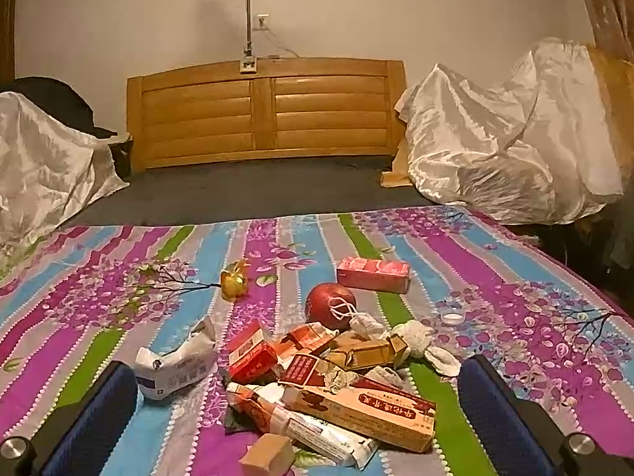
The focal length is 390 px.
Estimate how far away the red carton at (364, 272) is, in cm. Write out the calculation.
Actual size ~ 13.6 cm
Edges: (336, 269), (408, 278)
Size in the image = sqrt((408 - 336)**2 + (278 - 269)**2) = 73 px
Depth = focal length * actual size / size in the image = 390 * 13.6 / 73 = 72.7 cm
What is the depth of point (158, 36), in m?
1.785
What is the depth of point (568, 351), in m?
0.457
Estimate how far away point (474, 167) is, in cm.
133.6
